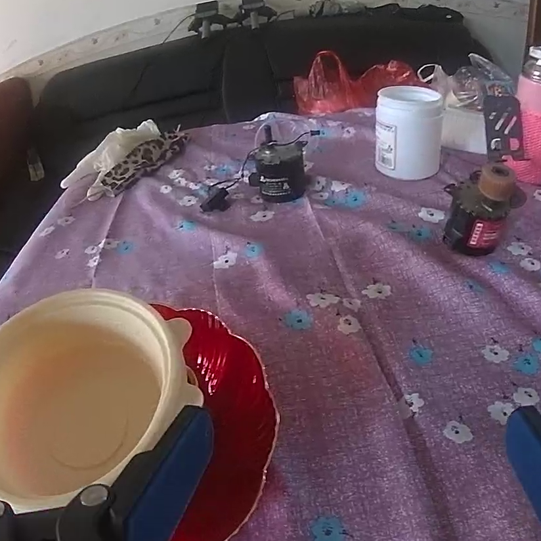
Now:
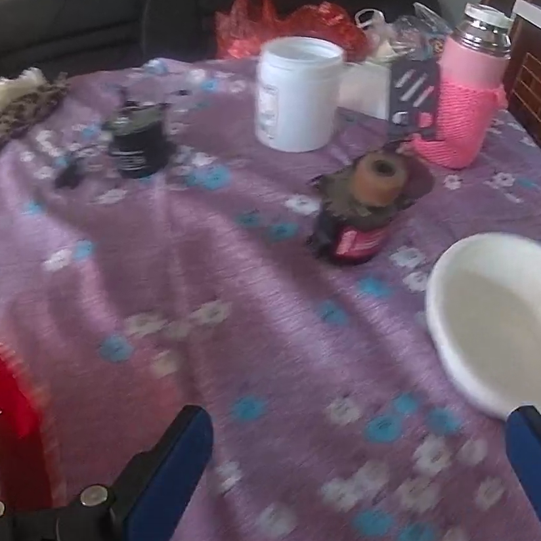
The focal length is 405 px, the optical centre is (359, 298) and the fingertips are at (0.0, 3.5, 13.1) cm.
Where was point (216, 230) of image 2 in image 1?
[369, 234]
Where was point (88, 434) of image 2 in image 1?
[276, 386]
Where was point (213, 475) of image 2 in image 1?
[400, 404]
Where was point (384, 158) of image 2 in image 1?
[497, 165]
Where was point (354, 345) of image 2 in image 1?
[495, 307]
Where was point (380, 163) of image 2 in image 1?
[496, 168]
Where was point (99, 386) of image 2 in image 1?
[283, 349]
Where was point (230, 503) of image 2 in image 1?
[416, 424]
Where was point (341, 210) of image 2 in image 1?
[472, 207]
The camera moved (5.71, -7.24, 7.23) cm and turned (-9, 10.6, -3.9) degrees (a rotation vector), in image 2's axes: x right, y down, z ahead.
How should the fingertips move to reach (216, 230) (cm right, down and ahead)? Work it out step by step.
Match in image 1: (369, 234)
Lens distortion: too large to triangulate
Depth ≈ 30.7 cm
Right of the camera ≈ -11.5 cm
Down from the camera ≈ -5.4 cm
Offset = (right, down, depth) - fingertips = (-11.5, -5.4, 30.7) - (0.0, 3.5, 13.1) = (-11.5, -8.9, 17.6) cm
Between the fingers? no
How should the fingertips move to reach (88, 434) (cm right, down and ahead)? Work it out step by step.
Match in image 1: (276, 386)
Lens distortion: too large to triangulate
Depth ≈ 20.0 cm
Right of the camera ≈ -16.9 cm
Down from the camera ≈ 8.5 cm
Offset = (right, down, depth) - fingertips = (-16.9, 8.5, 20.0) - (0.0, 3.5, 13.1) = (-16.9, 5.0, 6.9) cm
Between the fingers? no
